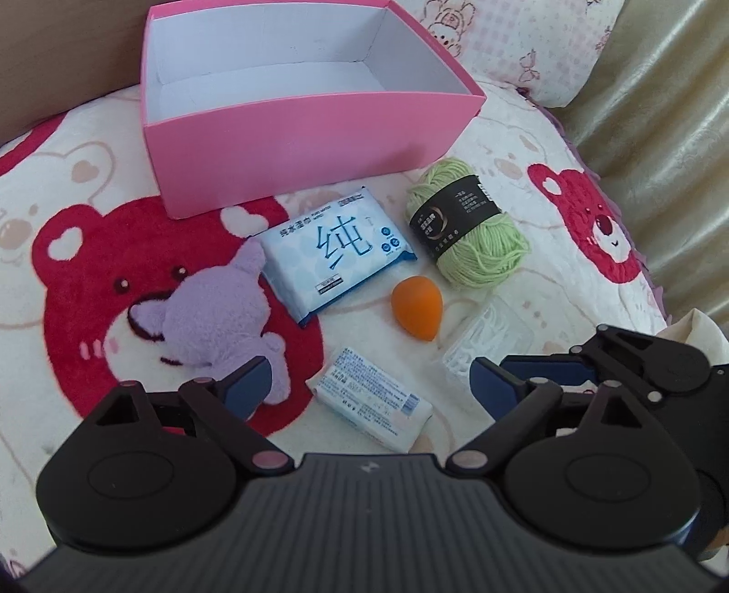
**Question:** Would a computed width ratio of the blue-and-white wet wipes pack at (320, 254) over the orange egg-shaped makeup sponge above one be a mistake?
A) no B) yes
**Answer:** A)

**Question:** A person stands opposite the camera, facing it. Is 'reach right from the orange egg-shaped makeup sponge' the right advice for getting the purple plush toy?
A) yes B) no
**Answer:** A)

**Question:** If the blue-and-white wet wipes pack and the orange egg-shaped makeup sponge were each packed in a box cut exactly to size, which box would the orange egg-shaped makeup sponge go into, the bigger box or the smaller box?
A) the bigger box B) the smaller box
**Answer:** B)

**Question:** To push the orange egg-shaped makeup sponge toward the purple plush toy, should I put my hand on the right or left side of the orange egg-shaped makeup sponge, as seen from the camera?
A) left B) right
**Answer:** B)

